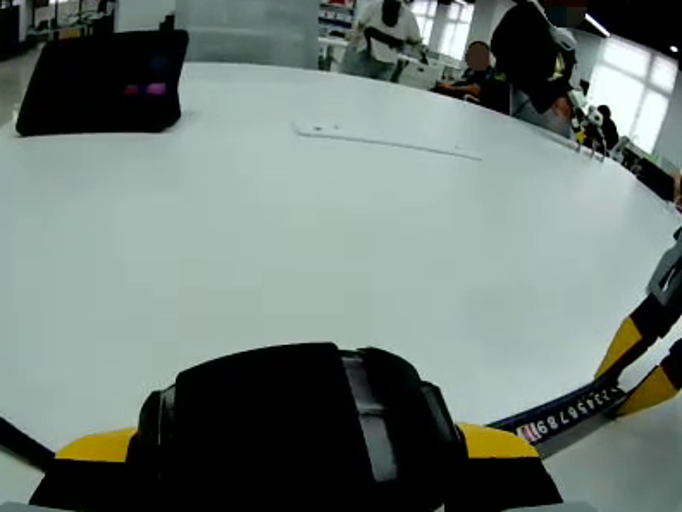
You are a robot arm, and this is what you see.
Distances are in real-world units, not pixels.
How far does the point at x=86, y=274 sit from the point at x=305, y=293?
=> About 13.7 centimeters
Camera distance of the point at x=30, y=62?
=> About 298.8 centimeters
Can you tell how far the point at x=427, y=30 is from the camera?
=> About 562.9 centimeters
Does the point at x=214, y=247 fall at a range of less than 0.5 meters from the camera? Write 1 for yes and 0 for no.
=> 1
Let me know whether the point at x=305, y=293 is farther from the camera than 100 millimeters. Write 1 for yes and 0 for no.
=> 1
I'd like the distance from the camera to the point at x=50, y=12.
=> About 293.0 centimeters
